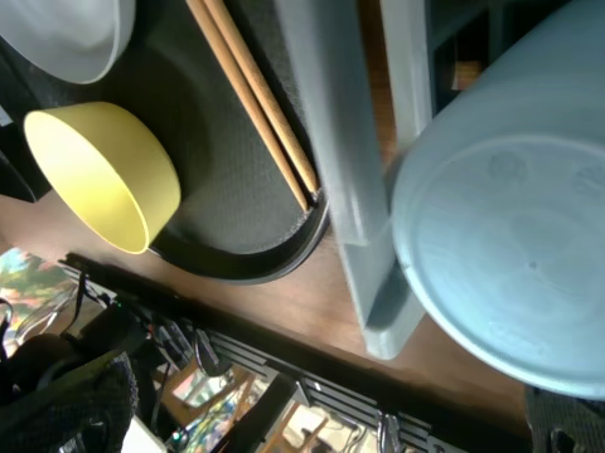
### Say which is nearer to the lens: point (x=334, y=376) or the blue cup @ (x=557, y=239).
the blue cup @ (x=557, y=239)

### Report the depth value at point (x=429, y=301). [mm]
approximately 86 millimeters

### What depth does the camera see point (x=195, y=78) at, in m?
approximately 0.241 meters

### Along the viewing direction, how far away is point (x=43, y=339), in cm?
approximately 46.4 centimeters

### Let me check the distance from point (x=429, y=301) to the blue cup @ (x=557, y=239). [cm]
approximately 3.0 centimeters

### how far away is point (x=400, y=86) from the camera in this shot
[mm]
approximately 107 millimeters

